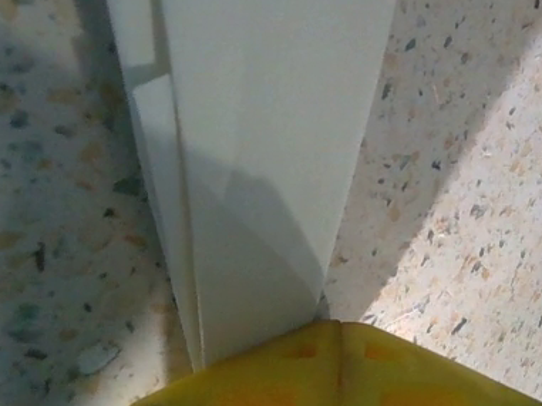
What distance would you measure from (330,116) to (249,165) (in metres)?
0.01

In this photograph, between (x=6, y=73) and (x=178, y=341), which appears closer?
(x=6, y=73)

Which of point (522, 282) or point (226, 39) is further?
point (522, 282)

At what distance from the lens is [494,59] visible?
0.10 m

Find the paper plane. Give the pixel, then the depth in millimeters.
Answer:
[273,24], 64 millimeters

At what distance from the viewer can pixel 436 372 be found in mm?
74

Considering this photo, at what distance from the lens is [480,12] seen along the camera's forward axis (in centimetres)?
9.3

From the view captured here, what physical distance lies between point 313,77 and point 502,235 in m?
0.08

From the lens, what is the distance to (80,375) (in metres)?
0.07

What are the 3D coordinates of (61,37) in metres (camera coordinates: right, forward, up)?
(-0.020, 0.054, 0.016)

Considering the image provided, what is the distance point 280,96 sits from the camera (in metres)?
0.07

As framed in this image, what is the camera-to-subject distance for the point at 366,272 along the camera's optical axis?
0.10 m

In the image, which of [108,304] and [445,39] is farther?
[445,39]

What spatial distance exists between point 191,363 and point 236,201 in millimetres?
24

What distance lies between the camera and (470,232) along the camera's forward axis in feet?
0.38

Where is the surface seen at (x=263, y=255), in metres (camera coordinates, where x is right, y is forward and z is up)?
(-0.001, 0.077, -0.007)

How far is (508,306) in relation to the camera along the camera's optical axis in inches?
5.54
